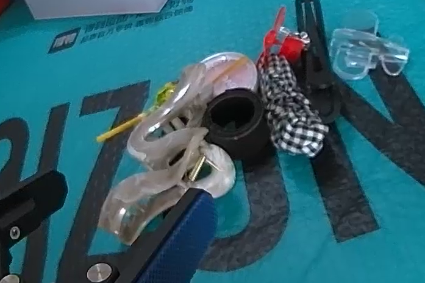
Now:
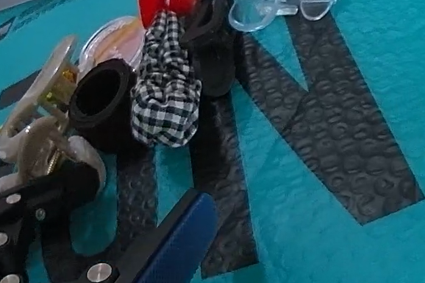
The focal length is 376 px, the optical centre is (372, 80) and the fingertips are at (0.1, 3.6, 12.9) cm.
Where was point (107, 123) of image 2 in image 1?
[247, 136]
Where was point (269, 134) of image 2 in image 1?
[371, 150]
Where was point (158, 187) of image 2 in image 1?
[286, 185]
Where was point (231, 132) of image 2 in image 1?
[340, 148]
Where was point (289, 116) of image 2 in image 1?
[384, 139]
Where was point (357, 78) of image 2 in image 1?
out of view
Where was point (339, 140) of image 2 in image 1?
[422, 154]
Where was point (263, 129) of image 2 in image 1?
[366, 147]
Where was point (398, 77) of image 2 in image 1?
out of view
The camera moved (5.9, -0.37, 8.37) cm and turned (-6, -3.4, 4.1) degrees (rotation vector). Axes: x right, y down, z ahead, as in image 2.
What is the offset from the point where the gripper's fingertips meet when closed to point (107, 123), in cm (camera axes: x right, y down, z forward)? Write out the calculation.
Match in image 1: (247, 136)
Lens distortion: too large to triangulate
Depth by eye ~ 13.8 cm
Right of the camera ~ -11.9 cm
Down from the camera ~ 1.9 cm
Offset = (right, down, depth) - fingertips = (-11.9, 1.9, 13.8) - (0.1, 3.6, 12.9) = (-12.0, -1.7, 0.9) cm
Would closing now pinch that exact spot? no
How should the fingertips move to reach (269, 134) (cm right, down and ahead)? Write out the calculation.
Match in image 1: (371, 150)
Lens distortion: small
Corrected for the turn = (371, 150) rotated by (6, 3.4, -4.1) degrees = (397, 109)
Parallax in x = 397 - 269 = 128 px
Pixels from centre = 397 - 372 = 25 px
Depth = (focal length * move right - pixels from centre * move ahead) / parallax = (376 * 5.9 - 25 * 8.37) / 128 = (2218.4 - 209.25) / 128 = 2009.15 / 128 = 15.7 cm
Right of the camera = (x - centre x) * depth / focal length = (269 - 372) * 15.7 / 376 = -4.3 cm
Down from the camera = (y - centre y) * depth / focal length = (134 - 80) * 15.7 / 376 = 2.3 cm
Offset = (right, down, depth) - fingertips = (-4.3, 2.3, 15.7) - (0.1, 3.6, 12.9) = (-4.4, -1.3, 2.8) cm
Would closing now pinch that exact spot? no
